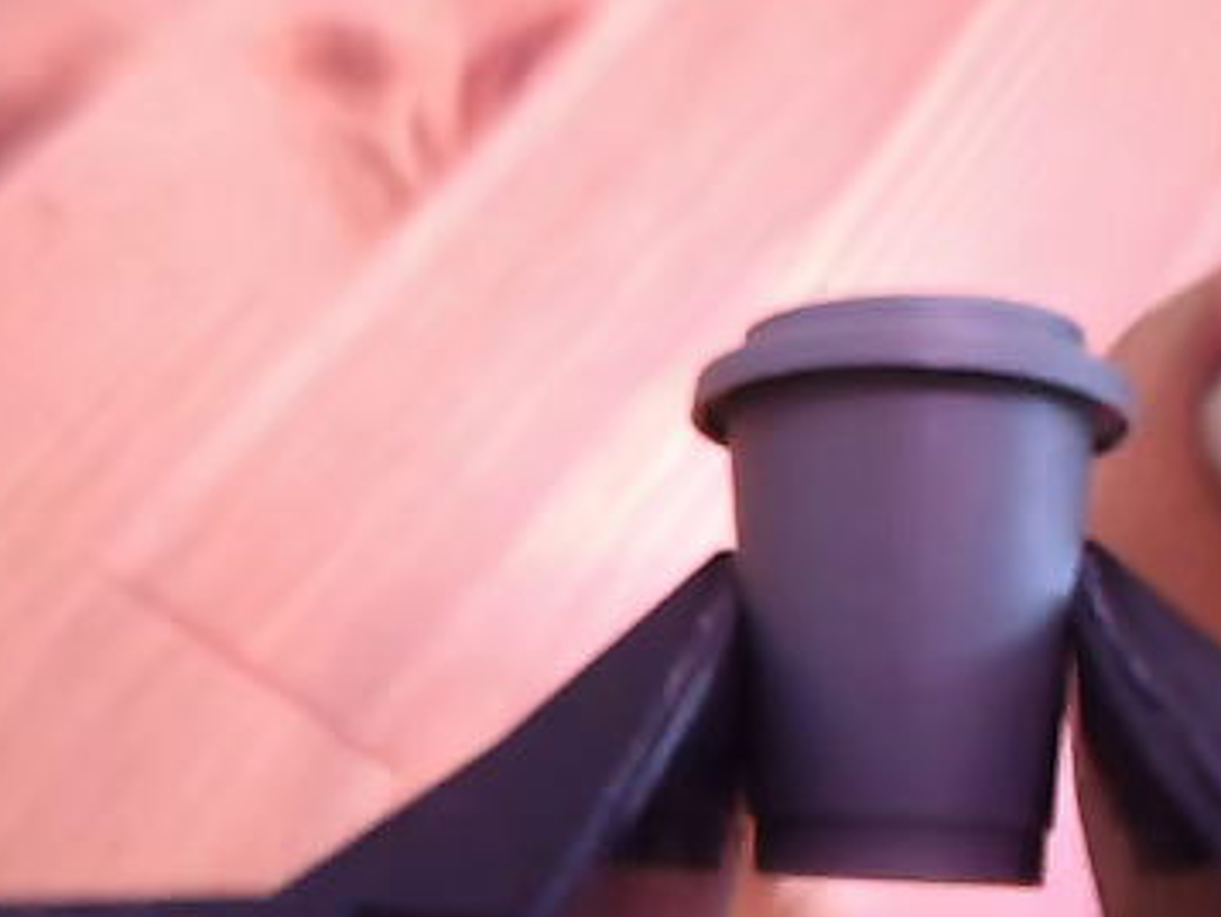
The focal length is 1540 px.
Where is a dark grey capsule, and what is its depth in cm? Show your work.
Location: (908, 586)
Endpoints: (893, 876), (915, 295)
Size in the image = √((915 - 893)² + (876 - 295)²) = 581 px
Physical size ≈ 4.0 cm
Depth = focal length · physical size / size in the image = 1540 · 4.0 / 581 = 10.6 cm
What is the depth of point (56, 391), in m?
0.196
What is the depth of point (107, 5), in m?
0.224
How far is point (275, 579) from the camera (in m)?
0.189
